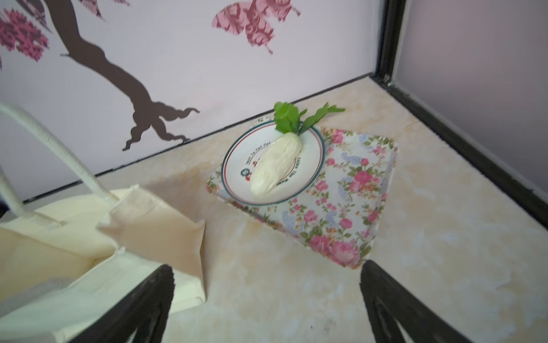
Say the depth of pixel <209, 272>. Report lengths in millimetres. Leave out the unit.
290
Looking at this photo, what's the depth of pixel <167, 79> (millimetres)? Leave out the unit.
461
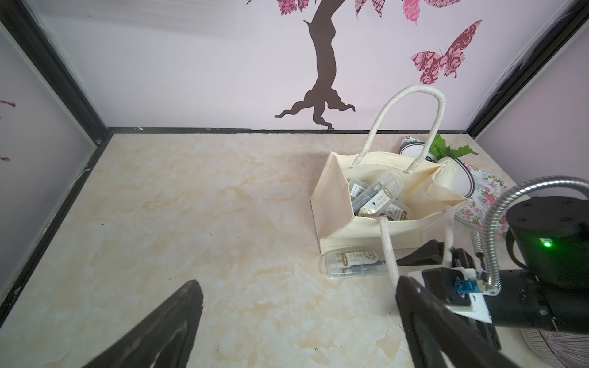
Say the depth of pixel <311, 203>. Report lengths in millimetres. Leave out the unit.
463
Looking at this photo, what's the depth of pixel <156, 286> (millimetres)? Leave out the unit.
332
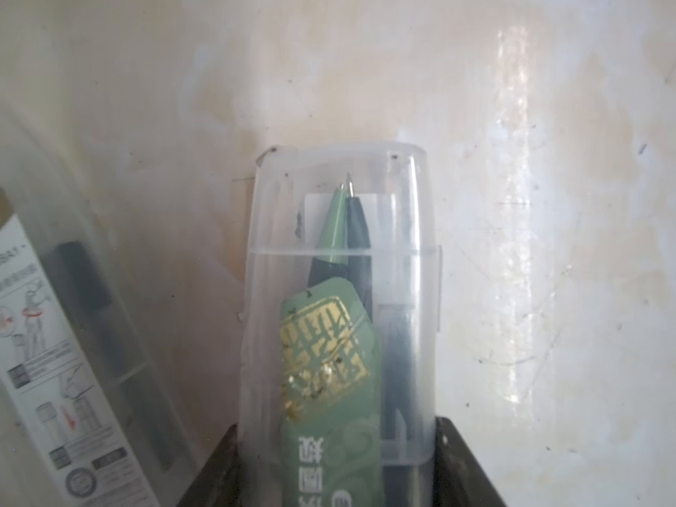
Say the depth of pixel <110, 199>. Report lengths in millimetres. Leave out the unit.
103
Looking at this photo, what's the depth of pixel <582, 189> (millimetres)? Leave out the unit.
95
